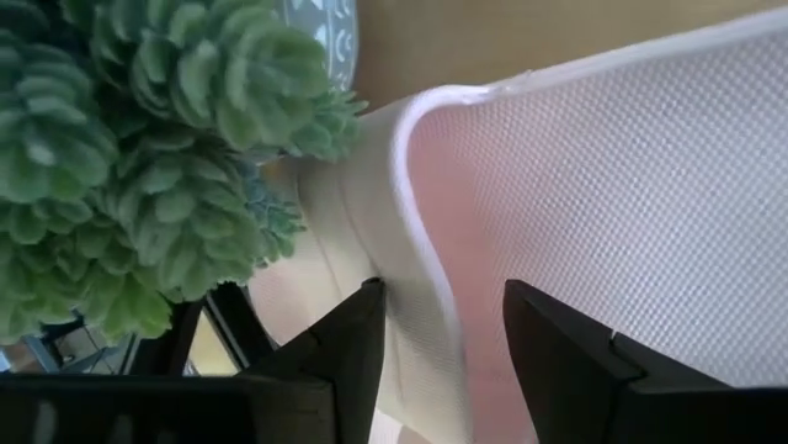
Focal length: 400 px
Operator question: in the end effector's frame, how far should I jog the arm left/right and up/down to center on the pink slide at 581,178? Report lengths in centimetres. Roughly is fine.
Right: 4 cm, up: 3 cm.
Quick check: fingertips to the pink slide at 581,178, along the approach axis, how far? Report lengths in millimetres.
14 mm.
